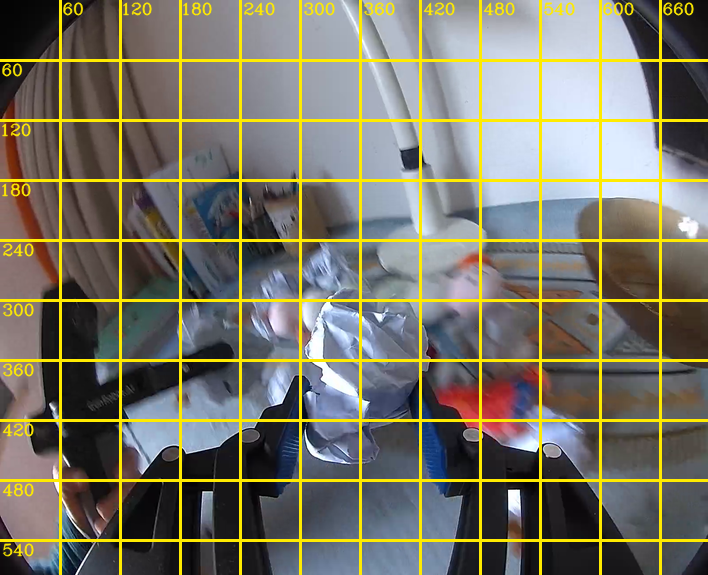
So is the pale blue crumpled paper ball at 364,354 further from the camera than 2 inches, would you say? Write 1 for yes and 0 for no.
1
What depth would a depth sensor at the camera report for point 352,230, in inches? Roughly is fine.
21
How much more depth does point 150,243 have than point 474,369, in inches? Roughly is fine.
13
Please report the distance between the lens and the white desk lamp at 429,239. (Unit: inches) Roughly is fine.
15
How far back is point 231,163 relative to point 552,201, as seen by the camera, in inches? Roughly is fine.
8
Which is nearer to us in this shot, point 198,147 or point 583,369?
point 583,369
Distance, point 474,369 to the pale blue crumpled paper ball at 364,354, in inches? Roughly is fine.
4
